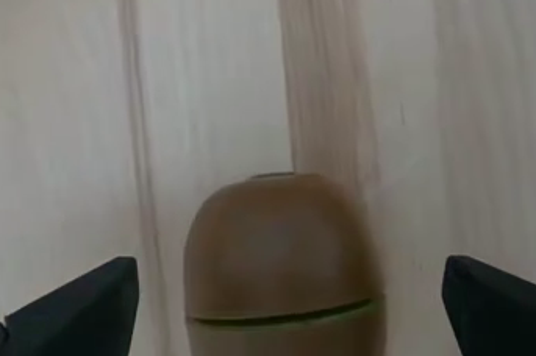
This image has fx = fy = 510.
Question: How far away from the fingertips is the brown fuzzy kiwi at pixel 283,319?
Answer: roughly 0.013 m

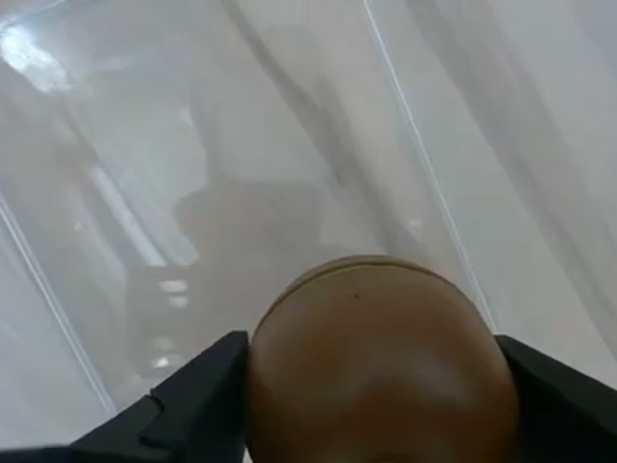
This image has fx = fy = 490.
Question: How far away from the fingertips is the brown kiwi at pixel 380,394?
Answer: roughly 0.034 m

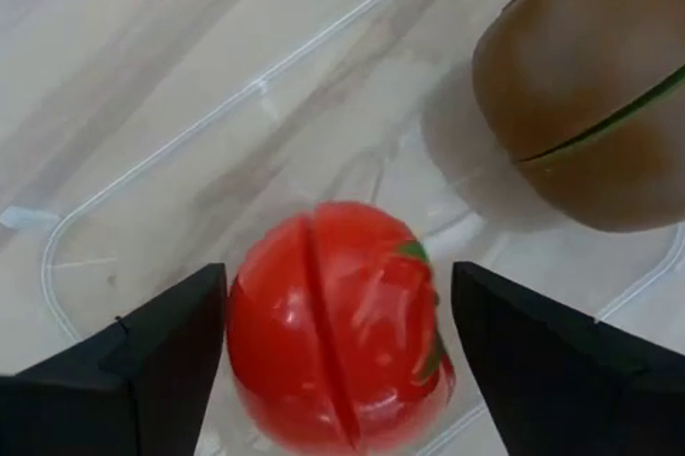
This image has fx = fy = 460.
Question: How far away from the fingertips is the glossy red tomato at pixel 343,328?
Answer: roughly 0.026 m

